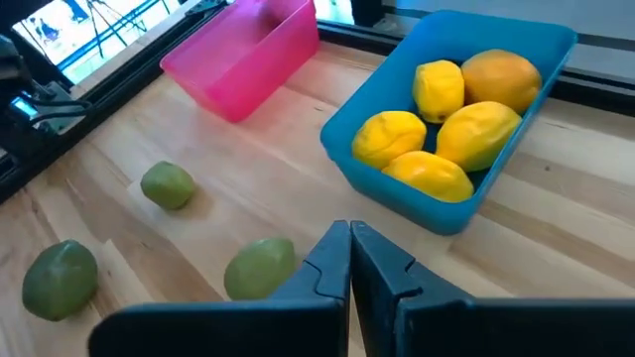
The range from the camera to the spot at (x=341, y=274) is 6.7 centimetres.
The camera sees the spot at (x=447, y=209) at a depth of 19.8 centimetres.
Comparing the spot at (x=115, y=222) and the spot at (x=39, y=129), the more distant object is the spot at (x=39, y=129).
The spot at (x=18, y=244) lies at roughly 38.6 centimetres from the camera.
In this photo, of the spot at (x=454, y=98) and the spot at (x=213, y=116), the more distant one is the spot at (x=213, y=116).
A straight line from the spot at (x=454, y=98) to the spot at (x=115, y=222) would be 37.7 centimetres long.
